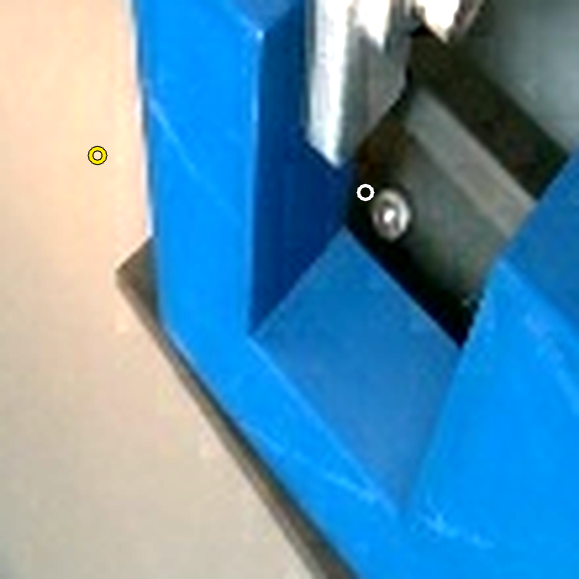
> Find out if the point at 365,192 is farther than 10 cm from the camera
Yes
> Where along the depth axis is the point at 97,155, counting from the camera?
~27.1 cm
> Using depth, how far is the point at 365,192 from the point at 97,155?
~10.4 cm
